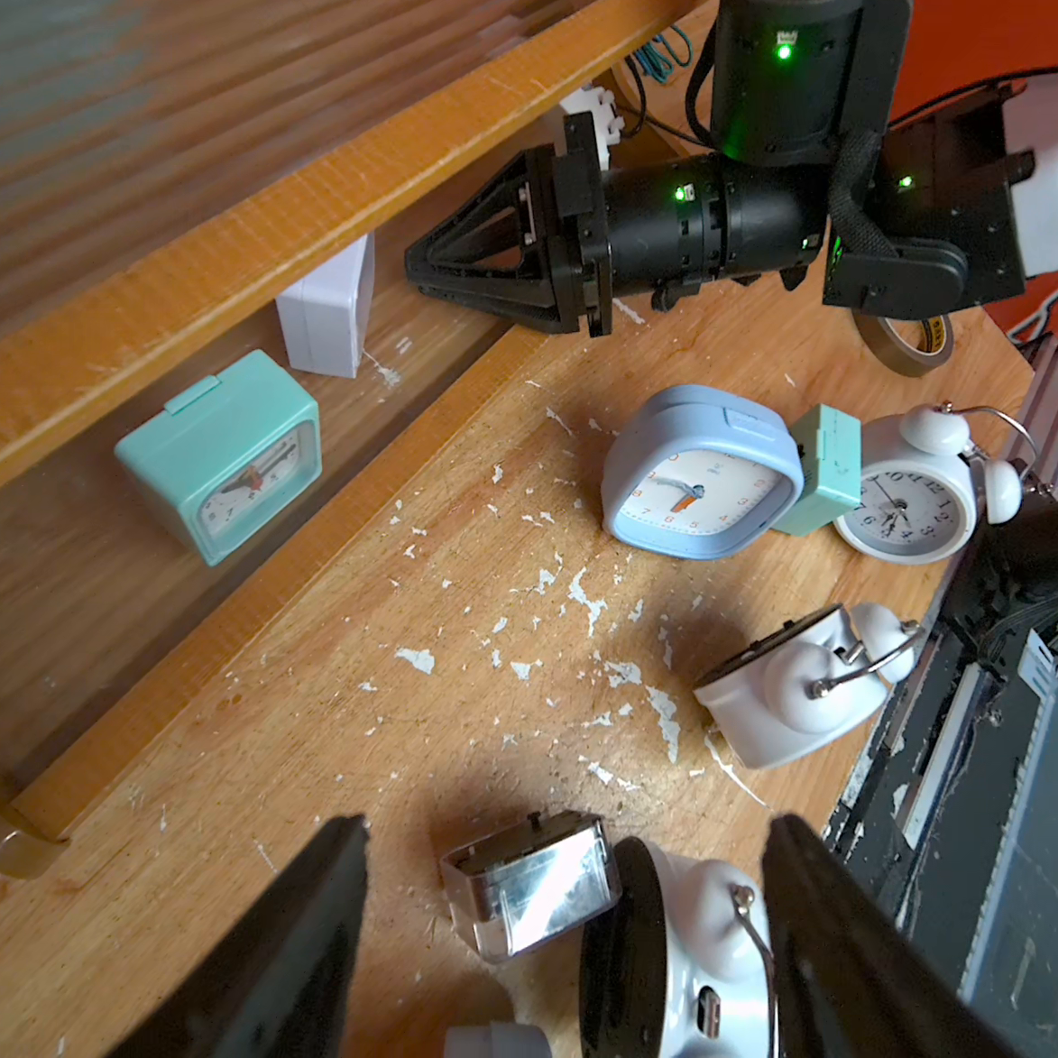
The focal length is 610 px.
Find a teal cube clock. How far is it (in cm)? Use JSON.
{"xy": [219, 462], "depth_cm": 20.4}
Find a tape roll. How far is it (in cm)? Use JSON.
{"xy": [911, 356], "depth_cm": 50.2}
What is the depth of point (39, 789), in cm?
20.6
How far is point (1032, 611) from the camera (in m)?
0.462
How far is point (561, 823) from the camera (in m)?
0.252
